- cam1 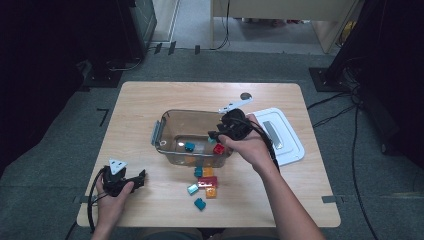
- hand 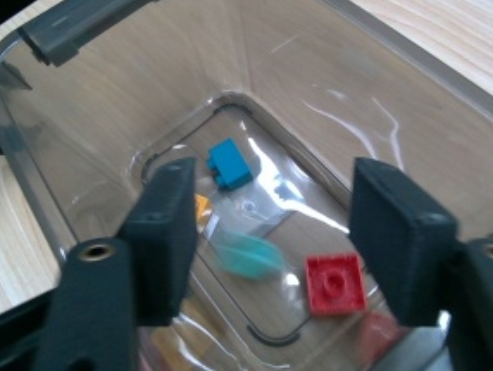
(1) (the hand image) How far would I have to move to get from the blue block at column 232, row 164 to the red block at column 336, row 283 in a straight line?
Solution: About 0.106 m.
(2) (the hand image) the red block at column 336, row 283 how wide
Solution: About 0.033 m.
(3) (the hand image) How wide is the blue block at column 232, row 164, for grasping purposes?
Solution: About 0.025 m.
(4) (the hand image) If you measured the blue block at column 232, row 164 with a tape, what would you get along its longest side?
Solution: About 0.037 m.
